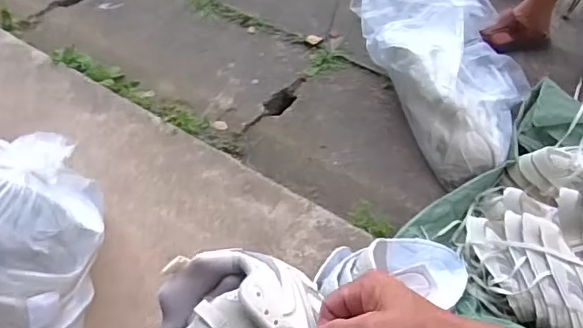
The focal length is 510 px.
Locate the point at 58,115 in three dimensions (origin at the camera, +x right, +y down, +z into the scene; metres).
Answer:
(-0.500, -0.107, 1.225)

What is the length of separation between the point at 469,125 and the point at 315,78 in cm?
43.9

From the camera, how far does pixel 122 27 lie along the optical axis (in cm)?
146.8

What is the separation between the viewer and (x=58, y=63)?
4.395 ft

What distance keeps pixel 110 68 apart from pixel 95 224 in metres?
0.562

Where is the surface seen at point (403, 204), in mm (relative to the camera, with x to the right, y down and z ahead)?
(224, 80, 993)

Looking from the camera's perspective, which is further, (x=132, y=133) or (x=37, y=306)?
(x=132, y=133)

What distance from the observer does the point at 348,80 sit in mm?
1248

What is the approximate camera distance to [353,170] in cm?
105.7

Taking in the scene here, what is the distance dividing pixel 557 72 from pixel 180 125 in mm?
867

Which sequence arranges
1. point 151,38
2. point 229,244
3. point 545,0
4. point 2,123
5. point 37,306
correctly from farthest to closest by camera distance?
1. point 151,38
2. point 2,123
3. point 545,0
4. point 229,244
5. point 37,306

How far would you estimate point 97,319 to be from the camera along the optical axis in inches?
36.33

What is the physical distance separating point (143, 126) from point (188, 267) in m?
0.811

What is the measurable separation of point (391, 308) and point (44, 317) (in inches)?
24.14

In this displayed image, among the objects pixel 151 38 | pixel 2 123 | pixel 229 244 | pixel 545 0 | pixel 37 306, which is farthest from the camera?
pixel 151 38

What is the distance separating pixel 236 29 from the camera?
1432mm

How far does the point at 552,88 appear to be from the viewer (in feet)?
3.113

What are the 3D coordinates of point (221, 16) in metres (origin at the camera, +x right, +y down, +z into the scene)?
(-0.185, -0.412, 1.468)

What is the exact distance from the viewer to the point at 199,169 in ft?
3.527

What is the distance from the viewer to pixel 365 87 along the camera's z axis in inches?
48.31

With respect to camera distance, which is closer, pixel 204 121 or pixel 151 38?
pixel 204 121

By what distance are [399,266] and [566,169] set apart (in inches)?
14.18

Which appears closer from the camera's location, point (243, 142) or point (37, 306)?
point (37, 306)
